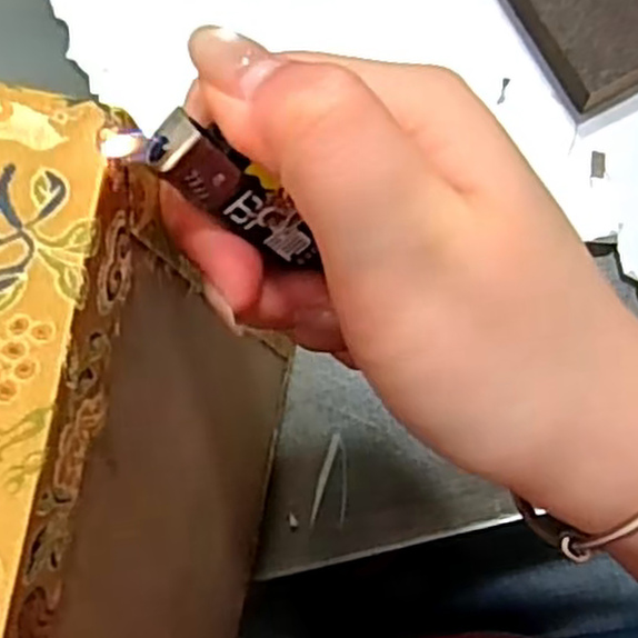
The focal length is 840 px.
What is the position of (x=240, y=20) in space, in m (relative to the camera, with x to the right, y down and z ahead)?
(-0.037, -0.153, 0.450)

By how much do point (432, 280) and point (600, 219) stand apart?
29.3 centimetres

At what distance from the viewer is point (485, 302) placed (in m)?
0.153

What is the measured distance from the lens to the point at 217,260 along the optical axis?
178 mm

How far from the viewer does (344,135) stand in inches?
5.65

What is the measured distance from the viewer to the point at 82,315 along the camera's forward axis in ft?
0.510

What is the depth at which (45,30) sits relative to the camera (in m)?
0.459

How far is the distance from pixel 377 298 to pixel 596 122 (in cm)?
31.7

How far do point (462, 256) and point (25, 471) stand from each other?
83 mm

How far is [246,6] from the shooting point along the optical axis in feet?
1.484

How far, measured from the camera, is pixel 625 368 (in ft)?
0.560

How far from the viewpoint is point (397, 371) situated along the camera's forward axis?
160mm

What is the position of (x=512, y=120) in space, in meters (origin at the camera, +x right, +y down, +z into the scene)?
(0.103, -0.104, 0.434)

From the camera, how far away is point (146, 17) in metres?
0.456

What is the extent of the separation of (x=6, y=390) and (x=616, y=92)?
13.79 inches

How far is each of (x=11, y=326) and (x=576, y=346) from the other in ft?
0.340

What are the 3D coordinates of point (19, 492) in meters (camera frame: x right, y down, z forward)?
(-0.048, 0.029, 0.148)
